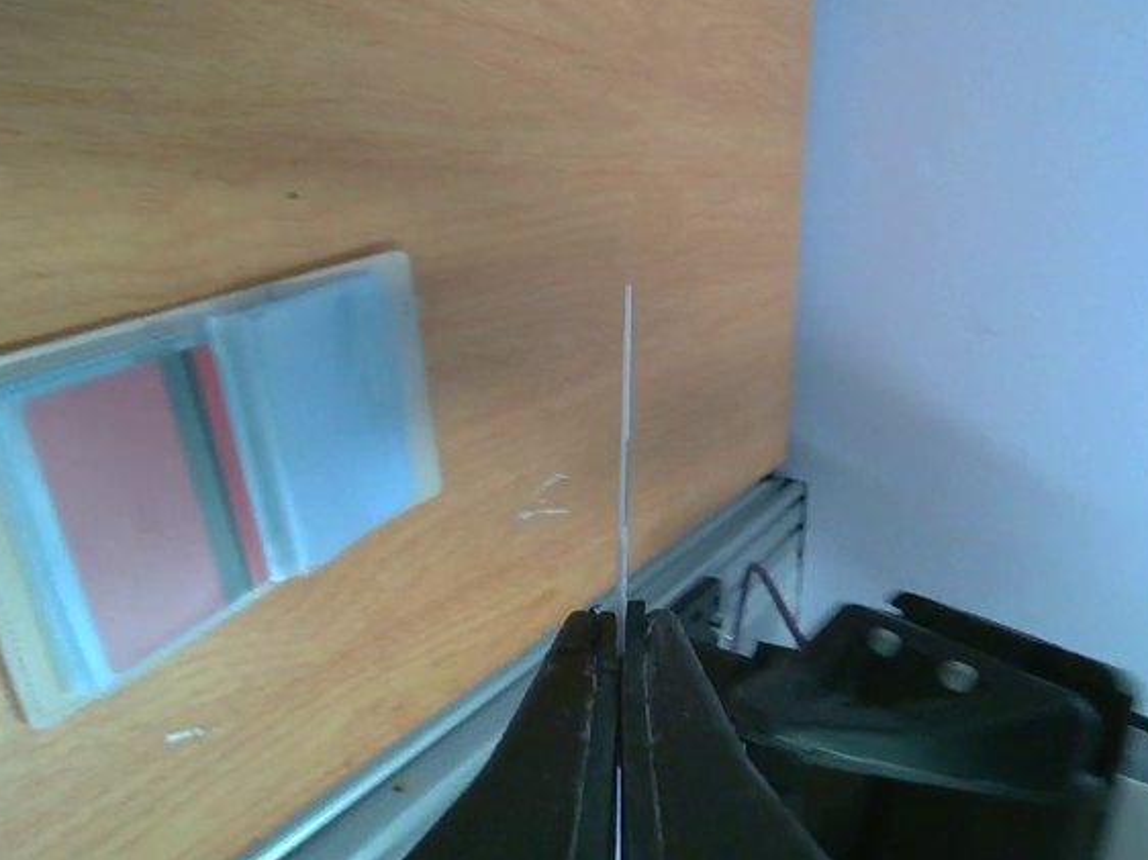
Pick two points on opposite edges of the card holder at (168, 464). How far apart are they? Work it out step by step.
Physical span ≈ 9.9 cm
Edges: (162, 314), (240, 608)
Apparent span = sqrt((240 - 162)^2 + (608 - 314)^2) = 304 px
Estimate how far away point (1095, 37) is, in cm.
59.3
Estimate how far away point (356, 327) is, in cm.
28.9
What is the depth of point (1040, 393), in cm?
65.4
